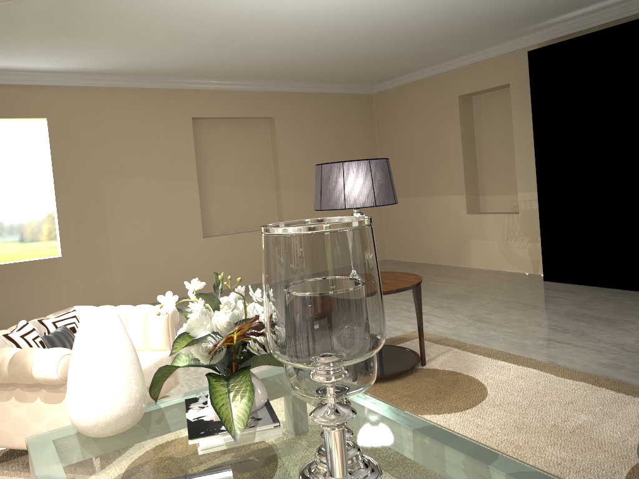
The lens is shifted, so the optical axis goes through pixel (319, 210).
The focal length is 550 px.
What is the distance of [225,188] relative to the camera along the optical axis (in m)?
6.43

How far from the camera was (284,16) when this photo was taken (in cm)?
417

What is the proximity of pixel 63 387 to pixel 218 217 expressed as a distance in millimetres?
4378

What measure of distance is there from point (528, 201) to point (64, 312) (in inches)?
174

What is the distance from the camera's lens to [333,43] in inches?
201

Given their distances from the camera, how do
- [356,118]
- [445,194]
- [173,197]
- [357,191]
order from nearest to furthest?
[357,191] → [173,197] → [445,194] → [356,118]

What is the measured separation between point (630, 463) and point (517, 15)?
12.4 ft

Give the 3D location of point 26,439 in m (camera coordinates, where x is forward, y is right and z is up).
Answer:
(6.53, -3.46, -2.72)

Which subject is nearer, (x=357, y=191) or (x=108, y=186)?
(x=357, y=191)

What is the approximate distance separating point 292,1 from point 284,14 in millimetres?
266

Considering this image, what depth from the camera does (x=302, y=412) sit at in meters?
5.60

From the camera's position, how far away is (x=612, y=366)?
9.46ft

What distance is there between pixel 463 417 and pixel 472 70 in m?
4.45

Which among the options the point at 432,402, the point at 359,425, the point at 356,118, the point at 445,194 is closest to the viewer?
the point at 432,402

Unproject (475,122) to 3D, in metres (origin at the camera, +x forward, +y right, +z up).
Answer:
(6.31, 1.79, 1.00)

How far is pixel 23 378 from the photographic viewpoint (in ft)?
6.65

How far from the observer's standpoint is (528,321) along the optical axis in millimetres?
3867

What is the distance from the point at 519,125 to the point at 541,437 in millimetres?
3988

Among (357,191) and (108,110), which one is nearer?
(357,191)

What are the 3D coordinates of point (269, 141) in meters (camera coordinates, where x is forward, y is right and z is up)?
(6.75, -0.61, 0.83)

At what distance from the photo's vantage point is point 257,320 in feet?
5.66

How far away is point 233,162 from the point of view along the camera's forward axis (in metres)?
6.49

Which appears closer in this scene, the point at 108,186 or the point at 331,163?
the point at 331,163
